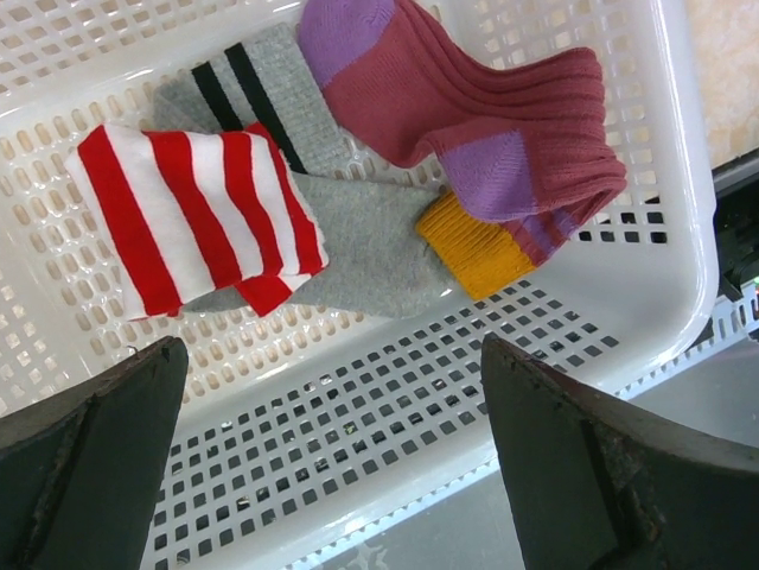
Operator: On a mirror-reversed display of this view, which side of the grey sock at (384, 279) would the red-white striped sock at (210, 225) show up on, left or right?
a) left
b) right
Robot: b)
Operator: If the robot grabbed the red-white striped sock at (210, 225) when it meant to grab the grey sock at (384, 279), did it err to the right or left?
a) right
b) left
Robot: b)
